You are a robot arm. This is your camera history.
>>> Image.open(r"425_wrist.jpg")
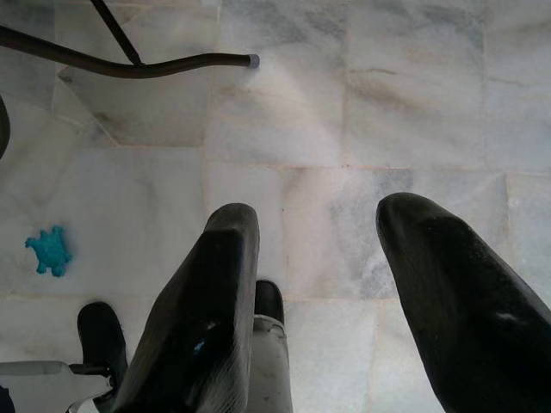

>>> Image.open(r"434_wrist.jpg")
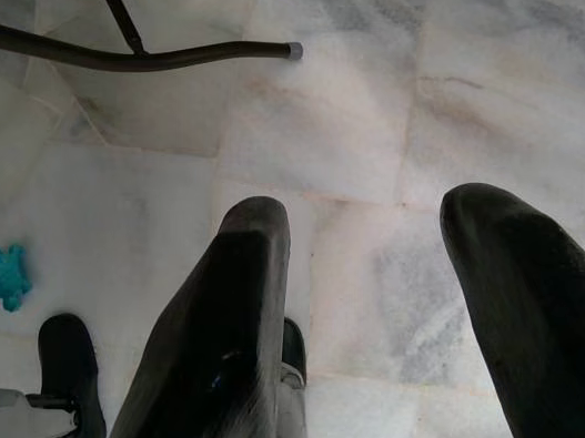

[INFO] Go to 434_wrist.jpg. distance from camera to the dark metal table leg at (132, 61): 53 centimeters
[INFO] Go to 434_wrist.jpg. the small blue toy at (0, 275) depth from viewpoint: 65 centimeters
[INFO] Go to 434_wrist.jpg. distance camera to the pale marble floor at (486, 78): 67 centimeters
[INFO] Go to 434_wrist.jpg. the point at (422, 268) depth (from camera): 65 centimeters
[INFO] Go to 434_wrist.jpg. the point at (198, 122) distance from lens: 68 centimeters
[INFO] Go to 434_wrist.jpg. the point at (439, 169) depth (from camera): 66 centimeters
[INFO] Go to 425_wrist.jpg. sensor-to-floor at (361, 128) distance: 70 centimeters
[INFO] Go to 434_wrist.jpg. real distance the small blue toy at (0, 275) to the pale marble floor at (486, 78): 77 centimeters
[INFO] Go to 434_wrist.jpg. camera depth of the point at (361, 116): 67 centimeters
